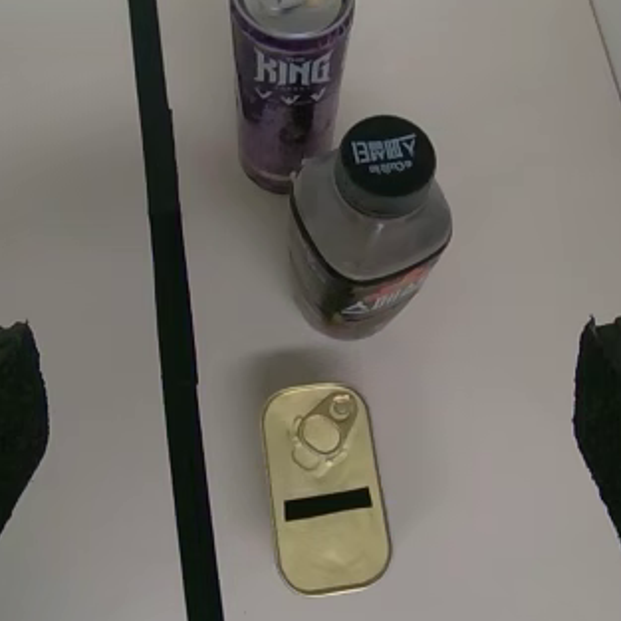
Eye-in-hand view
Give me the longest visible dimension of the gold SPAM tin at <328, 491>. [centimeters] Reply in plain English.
The physical length of the gold SPAM tin at <328, 491> comes to roughly 10 cm.
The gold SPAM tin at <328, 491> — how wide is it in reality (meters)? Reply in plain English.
To fit around the gold SPAM tin at <328, 491>, the fingers should spread 0.05 m.
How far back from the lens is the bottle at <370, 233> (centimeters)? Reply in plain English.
The bottle at <370, 233> lies at roughly 33 cm from the camera.
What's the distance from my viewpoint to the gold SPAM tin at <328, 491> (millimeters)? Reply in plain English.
The depth of the gold SPAM tin at <328, 491> is 383 mm.
